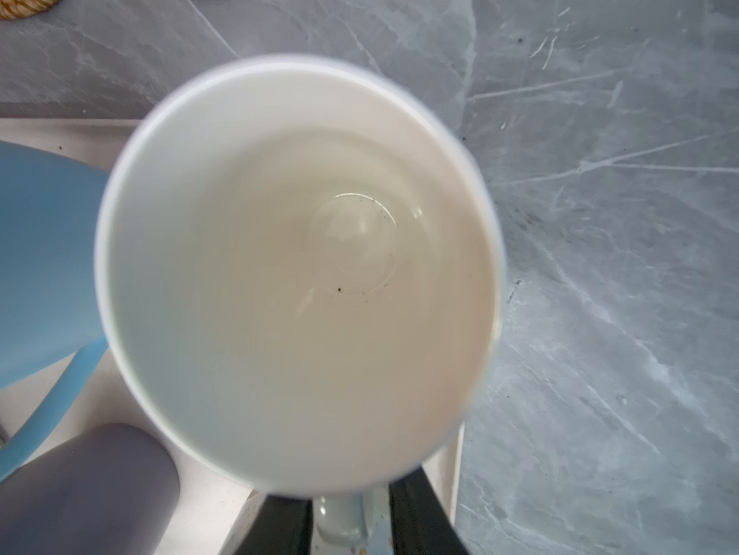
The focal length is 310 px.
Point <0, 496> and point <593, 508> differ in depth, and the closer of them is point <0, 496>.
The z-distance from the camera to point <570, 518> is 18.7 cm.
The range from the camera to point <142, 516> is 16.6 cm.
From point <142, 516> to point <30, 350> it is 12.5 cm.
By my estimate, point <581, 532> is 18.9 cm from the camera.
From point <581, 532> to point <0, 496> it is 29.6 cm.
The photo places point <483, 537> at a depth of 19.3 cm.
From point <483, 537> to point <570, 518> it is 5.0 cm.
